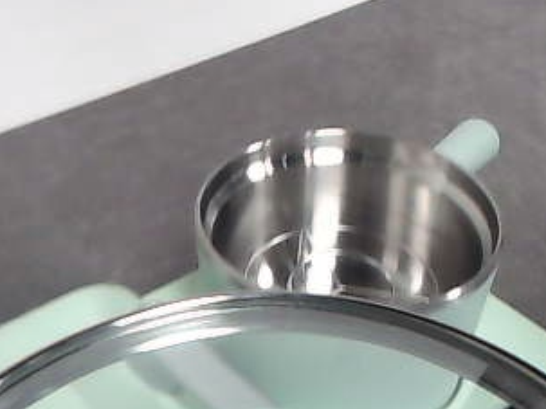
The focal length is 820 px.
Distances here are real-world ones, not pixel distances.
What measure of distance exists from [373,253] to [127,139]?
330 mm

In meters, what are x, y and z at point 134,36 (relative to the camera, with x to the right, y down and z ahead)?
(-0.132, -0.158, 0.796)

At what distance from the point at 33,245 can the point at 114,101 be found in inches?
8.71

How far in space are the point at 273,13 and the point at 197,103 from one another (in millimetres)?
171

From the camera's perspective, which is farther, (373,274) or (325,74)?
(325,74)

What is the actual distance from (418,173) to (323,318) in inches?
12.11

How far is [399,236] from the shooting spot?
0.477m

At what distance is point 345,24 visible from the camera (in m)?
0.929

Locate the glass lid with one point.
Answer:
(42, 390)

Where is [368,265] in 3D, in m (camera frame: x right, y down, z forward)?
(0.056, 0.036, 0.476)

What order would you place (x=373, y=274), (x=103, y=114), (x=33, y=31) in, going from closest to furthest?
(x=373, y=274)
(x=33, y=31)
(x=103, y=114)

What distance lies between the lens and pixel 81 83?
78.1 centimetres

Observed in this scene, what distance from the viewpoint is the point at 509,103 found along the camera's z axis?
2.598ft

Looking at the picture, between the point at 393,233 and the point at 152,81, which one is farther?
the point at 152,81

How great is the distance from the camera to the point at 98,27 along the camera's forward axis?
0.766 meters

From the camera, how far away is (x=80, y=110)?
77.7cm

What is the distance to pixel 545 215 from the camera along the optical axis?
0.654 metres

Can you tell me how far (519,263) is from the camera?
607mm
